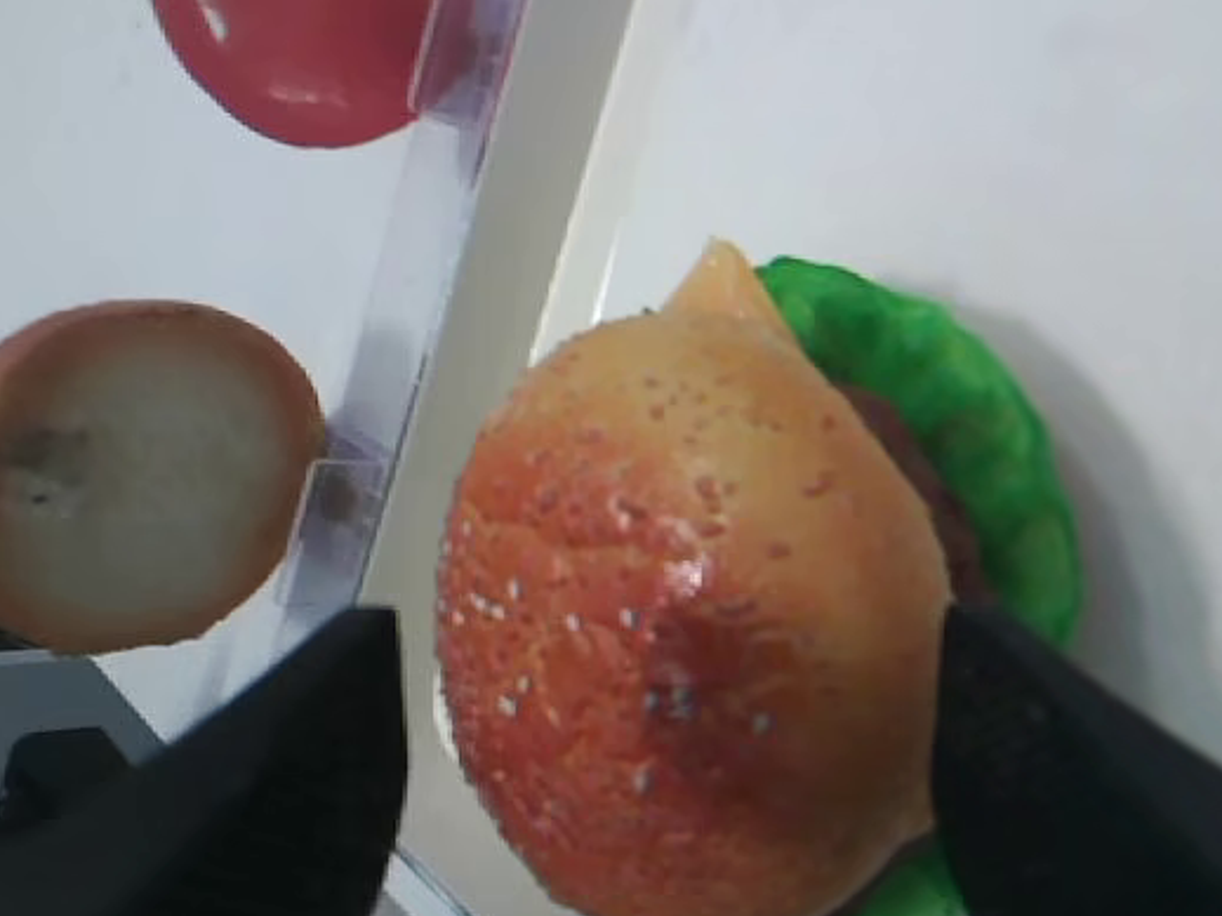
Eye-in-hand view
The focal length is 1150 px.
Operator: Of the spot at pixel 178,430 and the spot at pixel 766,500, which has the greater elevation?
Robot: the spot at pixel 766,500
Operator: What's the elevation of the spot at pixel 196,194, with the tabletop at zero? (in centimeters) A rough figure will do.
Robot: 0 cm
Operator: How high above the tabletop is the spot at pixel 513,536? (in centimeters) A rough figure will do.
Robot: 8 cm
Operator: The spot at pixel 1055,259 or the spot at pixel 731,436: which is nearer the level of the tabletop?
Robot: the spot at pixel 1055,259
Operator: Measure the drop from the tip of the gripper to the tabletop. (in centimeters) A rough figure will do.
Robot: 10 cm
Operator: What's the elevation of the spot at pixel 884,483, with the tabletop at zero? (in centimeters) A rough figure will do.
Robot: 6 cm
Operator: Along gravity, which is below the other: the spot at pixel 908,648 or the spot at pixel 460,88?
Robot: the spot at pixel 460,88
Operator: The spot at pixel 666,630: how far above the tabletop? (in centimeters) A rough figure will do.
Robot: 8 cm
